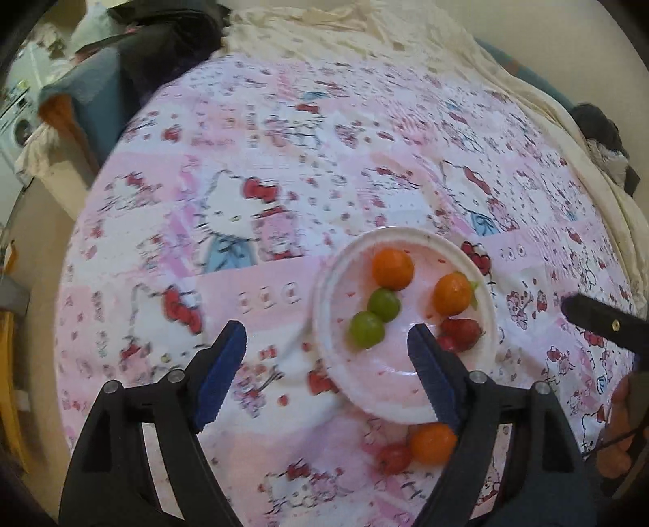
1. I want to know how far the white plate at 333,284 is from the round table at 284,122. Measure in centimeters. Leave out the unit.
26.9
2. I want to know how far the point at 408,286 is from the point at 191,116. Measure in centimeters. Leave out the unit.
37.0
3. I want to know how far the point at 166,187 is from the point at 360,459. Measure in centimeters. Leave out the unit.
33.6
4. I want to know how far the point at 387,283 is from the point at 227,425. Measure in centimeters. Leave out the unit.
18.9
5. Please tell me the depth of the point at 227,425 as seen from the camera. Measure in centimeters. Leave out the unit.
15.4
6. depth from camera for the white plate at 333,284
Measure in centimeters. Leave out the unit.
22.4
